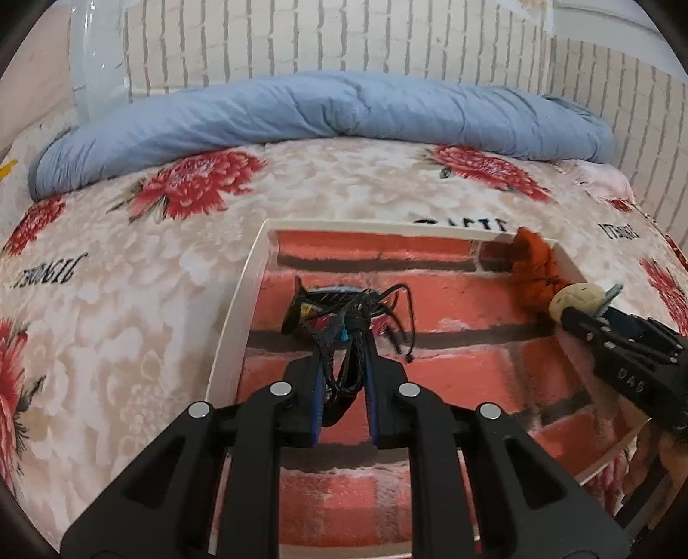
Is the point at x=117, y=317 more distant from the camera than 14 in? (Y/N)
N

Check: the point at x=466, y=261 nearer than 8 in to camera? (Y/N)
N

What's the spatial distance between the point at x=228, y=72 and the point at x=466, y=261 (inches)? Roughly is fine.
Looks like 38 in.

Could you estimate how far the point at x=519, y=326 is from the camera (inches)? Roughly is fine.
About 8 in.

